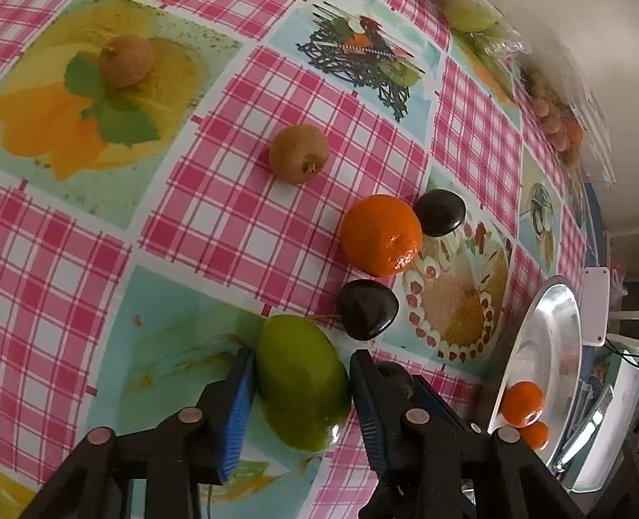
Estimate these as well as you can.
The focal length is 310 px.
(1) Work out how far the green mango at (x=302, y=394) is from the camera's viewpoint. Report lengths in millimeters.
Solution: ~101 mm.
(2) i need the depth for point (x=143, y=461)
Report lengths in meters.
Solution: ~0.058 m.
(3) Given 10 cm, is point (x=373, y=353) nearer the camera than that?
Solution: No.
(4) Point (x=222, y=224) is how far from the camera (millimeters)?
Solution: ~123 mm.
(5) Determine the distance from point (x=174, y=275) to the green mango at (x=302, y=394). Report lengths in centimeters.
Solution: ~6.7 cm.
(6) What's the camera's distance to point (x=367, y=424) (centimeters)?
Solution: ~8.7 cm.
